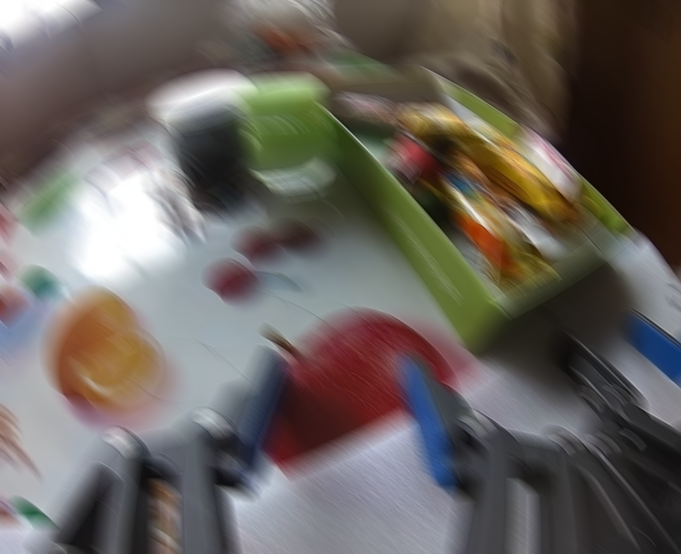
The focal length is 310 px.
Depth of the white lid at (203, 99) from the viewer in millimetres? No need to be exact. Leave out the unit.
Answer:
167
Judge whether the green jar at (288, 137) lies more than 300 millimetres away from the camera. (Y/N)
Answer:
N
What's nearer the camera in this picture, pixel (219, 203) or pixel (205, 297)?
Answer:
pixel (205, 297)
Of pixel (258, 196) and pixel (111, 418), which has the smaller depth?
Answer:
pixel (111, 418)
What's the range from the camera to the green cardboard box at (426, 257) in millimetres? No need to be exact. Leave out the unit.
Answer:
142
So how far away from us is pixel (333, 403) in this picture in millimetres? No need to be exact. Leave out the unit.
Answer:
119
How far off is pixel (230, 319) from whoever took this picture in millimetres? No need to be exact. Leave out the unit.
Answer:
140
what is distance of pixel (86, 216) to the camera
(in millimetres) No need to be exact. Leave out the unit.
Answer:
188
